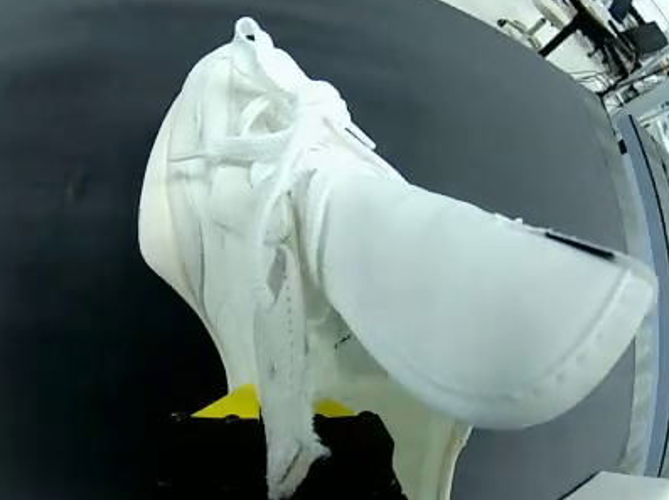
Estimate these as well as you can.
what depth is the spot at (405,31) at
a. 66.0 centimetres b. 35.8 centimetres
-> b
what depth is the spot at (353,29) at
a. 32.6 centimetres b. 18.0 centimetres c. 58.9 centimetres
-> a
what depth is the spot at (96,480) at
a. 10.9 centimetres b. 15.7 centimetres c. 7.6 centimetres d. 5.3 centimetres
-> b
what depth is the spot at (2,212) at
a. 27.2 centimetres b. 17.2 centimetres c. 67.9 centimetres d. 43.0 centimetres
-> b
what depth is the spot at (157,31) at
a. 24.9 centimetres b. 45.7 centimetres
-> a
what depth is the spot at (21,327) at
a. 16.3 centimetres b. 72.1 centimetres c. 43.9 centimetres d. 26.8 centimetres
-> a
